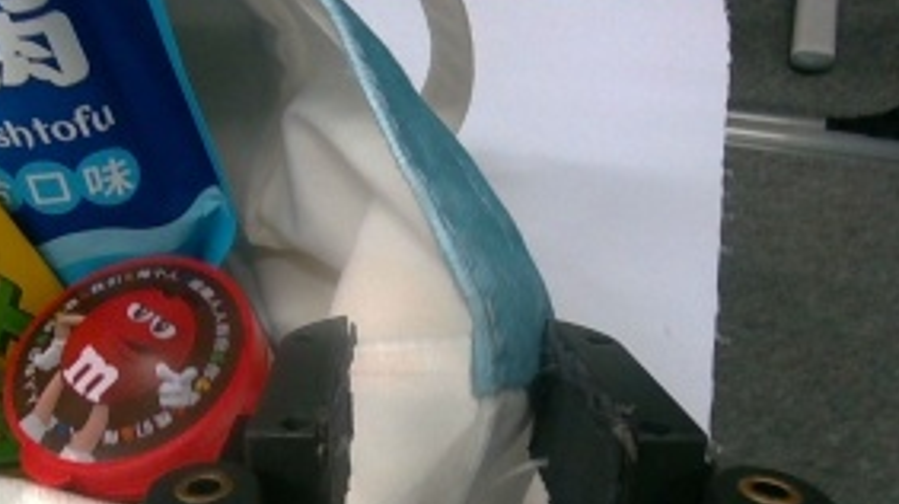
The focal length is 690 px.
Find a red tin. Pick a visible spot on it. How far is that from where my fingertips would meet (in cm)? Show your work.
Where the fingertips would meet: pixel (429, 400), depth ≈ 11.2 cm
Red tin: pixel (135, 368), depth ≈ 16.7 cm
Forward = object depth - fingertip depth = 16.7 - 11.2 = 5.5 cm
Right of the fingertips ≈ -6.7 cm
Down from the fingertips ≈ -0.4 cm
Distance = sqrt(forward^2 + right^2 + down^2) = sqrt(5.5^2 + (-6.7)^2 + (-0.4)^2) = 8.7 cm
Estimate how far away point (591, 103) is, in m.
0.319
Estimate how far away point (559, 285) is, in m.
0.264
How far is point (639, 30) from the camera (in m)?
0.345
